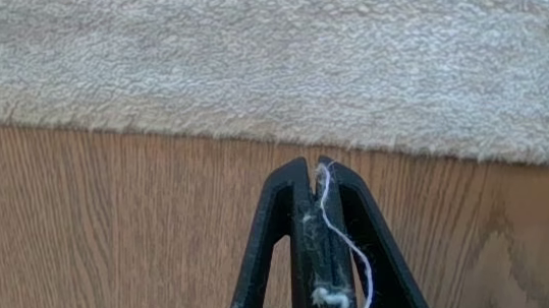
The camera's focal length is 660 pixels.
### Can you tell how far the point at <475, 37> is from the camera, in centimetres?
40.6

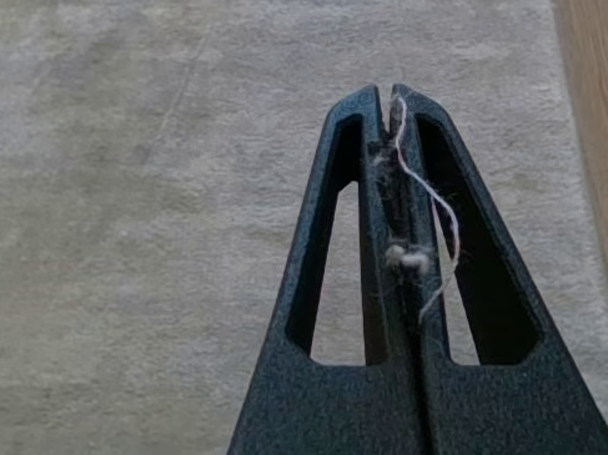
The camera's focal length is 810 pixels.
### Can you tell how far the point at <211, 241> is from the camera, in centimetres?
84.7

